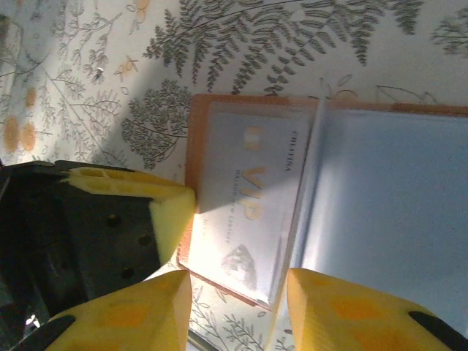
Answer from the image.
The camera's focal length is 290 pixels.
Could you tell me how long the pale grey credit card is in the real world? 90 millimeters
